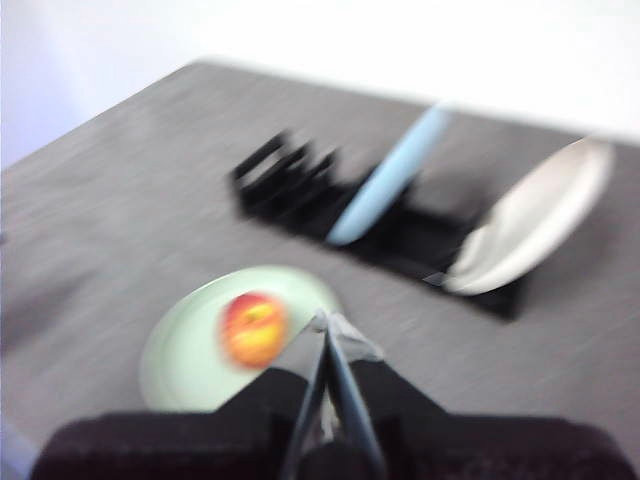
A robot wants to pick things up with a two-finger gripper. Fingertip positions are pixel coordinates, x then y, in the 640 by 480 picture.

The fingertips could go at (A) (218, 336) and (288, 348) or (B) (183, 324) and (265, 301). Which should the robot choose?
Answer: A

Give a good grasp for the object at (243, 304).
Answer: [[212, 349], [296, 318]]

